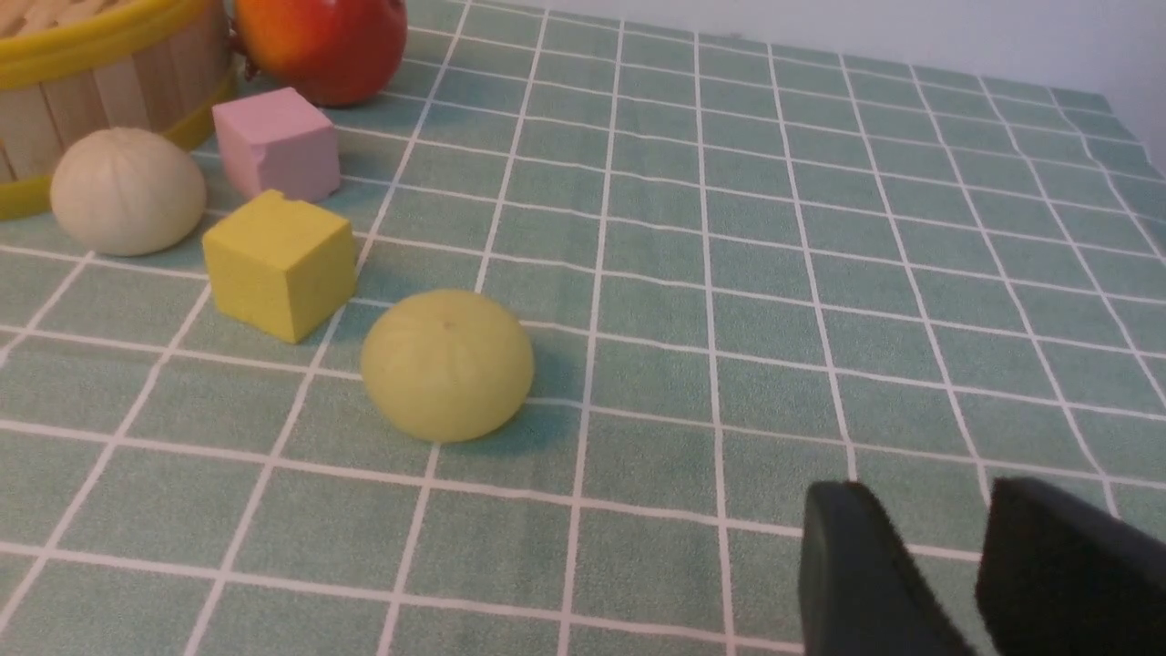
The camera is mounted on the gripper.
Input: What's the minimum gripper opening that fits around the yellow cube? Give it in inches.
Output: 2.1 inches
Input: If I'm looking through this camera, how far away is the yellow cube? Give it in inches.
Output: 11.1 inches
